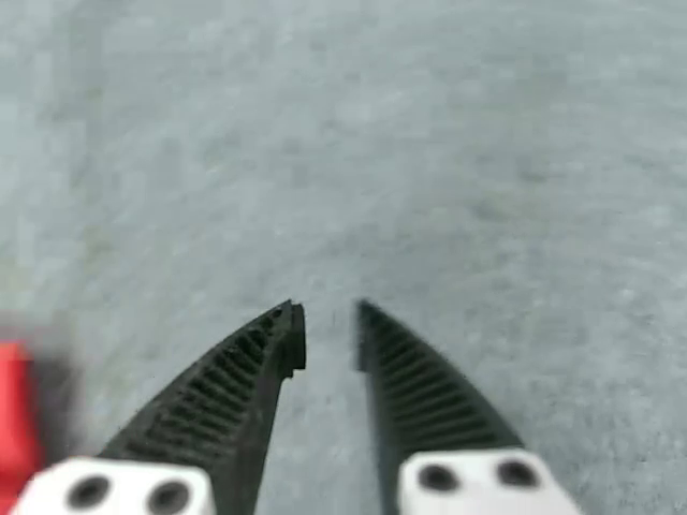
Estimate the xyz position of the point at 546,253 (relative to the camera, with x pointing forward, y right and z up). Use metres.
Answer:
(0.221, 0.095, -0.001)

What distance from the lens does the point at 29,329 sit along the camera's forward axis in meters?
0.178

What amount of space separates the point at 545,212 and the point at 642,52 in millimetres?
100

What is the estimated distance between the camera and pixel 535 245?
0.724 ft

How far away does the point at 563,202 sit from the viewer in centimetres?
22.6

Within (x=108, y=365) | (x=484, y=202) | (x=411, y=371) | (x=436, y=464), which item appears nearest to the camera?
(x=436, y=464)

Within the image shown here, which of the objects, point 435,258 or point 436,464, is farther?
point 435,258

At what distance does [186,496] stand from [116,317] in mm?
127

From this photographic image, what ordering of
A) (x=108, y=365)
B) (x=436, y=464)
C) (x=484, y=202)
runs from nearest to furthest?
(x=436, y=464) < (x=108, y=365) < (x=484, y=202)

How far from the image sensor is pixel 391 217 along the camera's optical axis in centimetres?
20.9

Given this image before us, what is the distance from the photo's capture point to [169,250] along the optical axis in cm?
19.0

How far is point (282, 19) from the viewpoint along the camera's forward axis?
20.9 cm

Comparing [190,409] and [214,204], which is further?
[214,204]

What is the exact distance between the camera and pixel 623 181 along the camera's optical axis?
0.763 feet

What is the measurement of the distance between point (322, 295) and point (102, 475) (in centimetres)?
12.9

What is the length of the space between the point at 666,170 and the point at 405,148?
13.2 cm

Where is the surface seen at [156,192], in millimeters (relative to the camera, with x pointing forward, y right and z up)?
(191, -71, 23)

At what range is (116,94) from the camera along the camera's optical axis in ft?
0.630

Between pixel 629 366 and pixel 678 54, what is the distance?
159mm

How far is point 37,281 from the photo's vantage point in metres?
0.180

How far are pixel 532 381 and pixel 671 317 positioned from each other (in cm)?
7.8

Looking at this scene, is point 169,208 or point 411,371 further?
point 169,208

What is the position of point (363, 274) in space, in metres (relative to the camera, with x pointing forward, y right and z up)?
(0.203, 0.011, -0.009)
